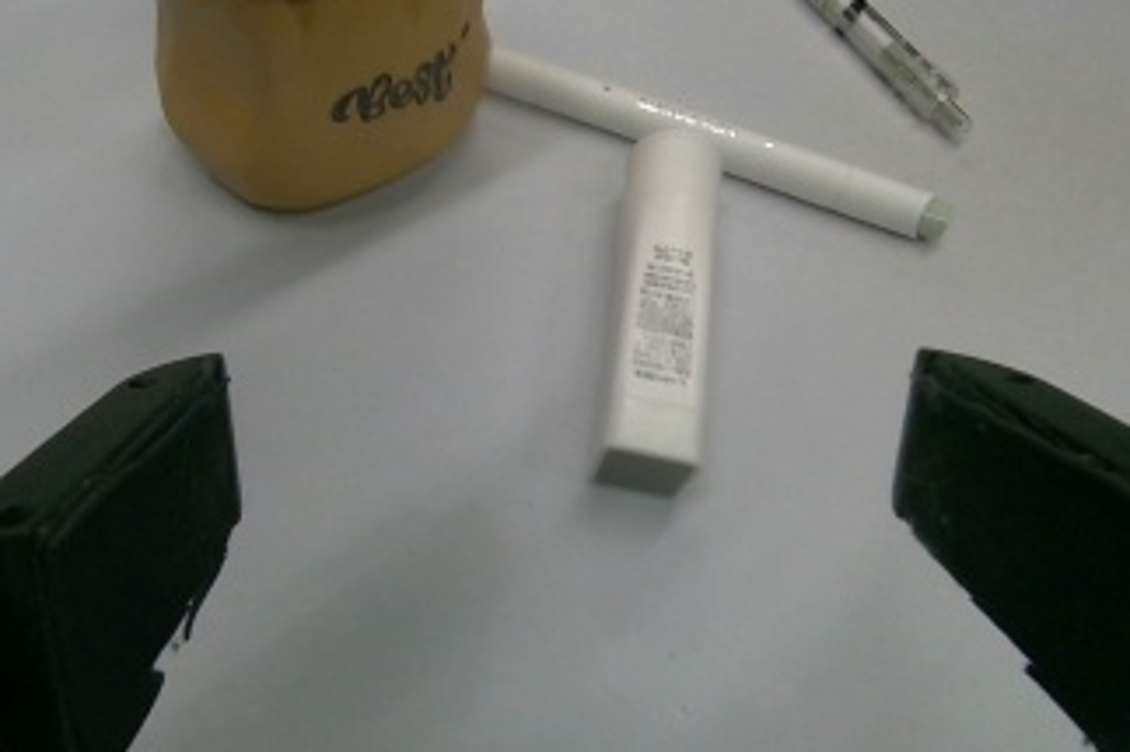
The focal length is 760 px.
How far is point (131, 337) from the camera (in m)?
0.172
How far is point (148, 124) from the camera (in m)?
0.210
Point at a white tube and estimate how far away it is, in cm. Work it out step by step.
Position in the image: (659, 365)
Edge pixels: (620, 306), (707, 315)
Size in pixels = √((707 - 620)² + (315 - 306)²) = 87 px
Actual size ≈ 1.9 cm
Depth = focal length · actual size / size in pixels = 760 · 1.9 / 87 = 16.6 cm
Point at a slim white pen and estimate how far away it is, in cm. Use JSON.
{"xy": [897, 208], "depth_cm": 20.1}
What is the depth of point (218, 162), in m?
0.181
